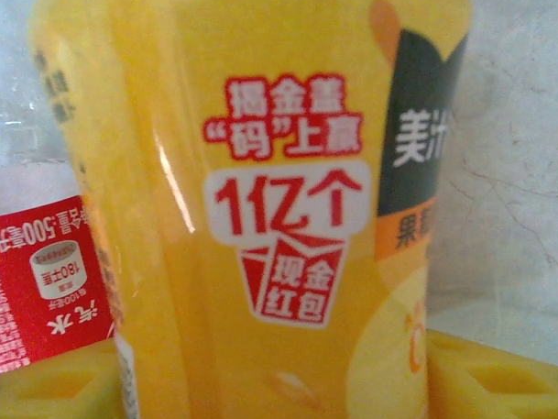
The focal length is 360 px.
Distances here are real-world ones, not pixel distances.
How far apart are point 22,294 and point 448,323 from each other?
10.1 cm

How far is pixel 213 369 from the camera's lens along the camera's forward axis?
0.180 feet

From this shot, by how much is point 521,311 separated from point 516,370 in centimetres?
2.0

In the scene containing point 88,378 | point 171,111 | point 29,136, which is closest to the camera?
point 171,111

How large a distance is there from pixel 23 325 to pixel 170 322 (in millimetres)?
49

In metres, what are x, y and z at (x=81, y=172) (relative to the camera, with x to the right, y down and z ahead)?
(-0.030, -0.006, 0.053)

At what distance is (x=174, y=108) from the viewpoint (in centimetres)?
4.7

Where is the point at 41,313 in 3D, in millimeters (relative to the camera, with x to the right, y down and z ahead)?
(-54, 24, 80)

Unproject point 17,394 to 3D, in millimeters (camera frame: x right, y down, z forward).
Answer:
(-44, 31, 60)

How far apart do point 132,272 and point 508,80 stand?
0.08 m

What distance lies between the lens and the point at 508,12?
0.235 feet

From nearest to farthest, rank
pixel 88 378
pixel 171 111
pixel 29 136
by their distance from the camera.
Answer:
pixel 171 111 → pixel 88 378 → pixel 29 136

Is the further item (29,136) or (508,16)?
(29,136)

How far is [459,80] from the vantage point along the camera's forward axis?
77mm

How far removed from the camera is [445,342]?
0.08 m

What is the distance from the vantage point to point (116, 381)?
0.211 ft

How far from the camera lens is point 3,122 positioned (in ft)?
0.42

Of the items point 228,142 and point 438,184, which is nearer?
point 228,142

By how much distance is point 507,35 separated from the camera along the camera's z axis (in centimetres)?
7.3

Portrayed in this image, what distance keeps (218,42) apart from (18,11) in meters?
0.11

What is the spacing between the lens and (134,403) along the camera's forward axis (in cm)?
6.1

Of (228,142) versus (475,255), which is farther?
(475,255)
